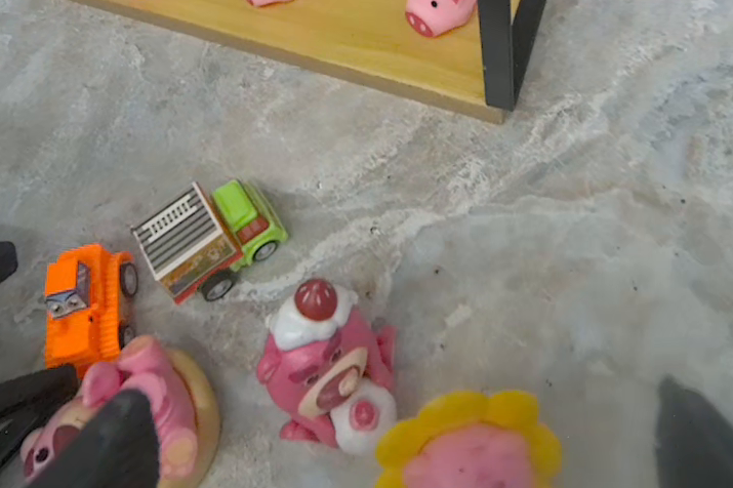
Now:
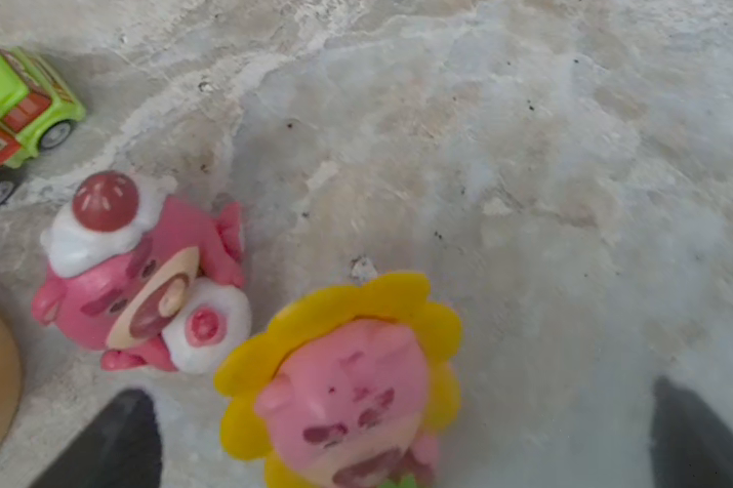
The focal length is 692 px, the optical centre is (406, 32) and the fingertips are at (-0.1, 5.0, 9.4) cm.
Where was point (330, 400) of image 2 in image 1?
[459, 478]
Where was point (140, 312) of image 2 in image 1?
[324, 389]
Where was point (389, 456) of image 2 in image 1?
out of view
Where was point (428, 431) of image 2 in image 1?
out of view
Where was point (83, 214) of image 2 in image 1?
[302, 305]
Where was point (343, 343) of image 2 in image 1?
[472, 437]
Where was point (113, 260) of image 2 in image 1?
[315, 344]
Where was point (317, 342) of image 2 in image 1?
[452, 434]
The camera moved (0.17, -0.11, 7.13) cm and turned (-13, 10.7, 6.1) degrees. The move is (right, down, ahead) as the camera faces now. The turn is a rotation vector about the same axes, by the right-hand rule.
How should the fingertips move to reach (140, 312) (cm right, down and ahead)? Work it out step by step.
Match in image 1: (324, 389)
Lens distortion: small
Corrected for the turn = (324, 389) rotated by (13, -10.7, -6.1) degrees = (230, 229)
Disparity in x = 230 − 140 = 90 px
Pixels from centre = 230 − 406 = -176 px
Depth = (focal length × move right − pixels from centre × move ahead) ÷ disparity = (692 × 0.17 − (-176) × 7.13) ÷ 90 = (117.64 − (-1254.88)) ÷ 90 = 1372.52 ÷ 90 = 15.3 cm
Right of the camera ≈ -5.8 cm
Down from the camera ≈ 5.7 cm
Offset = (right, down, depth) − fingertips = (-5.8, 5.7, 15.3) − (-0.1, 5.0, 9.4) = (-5.7, 0.7, 5.9) cm
Between the fingers? no
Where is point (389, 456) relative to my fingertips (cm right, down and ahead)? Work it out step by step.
Match in image 1: out of view, so can't triangulate
Depth ≈ 14.6 cm
Right of the camera ≈ -0.3 cm
Down from the camera ≈ 8.4 cm
Offset = (right, down, depth) − fingertips = (-0.3, 8.4, 14.6) − (-0.1, 5.0, 9.4) = (-0.2, 3.4, 5.2) cm
Between the fingers? no
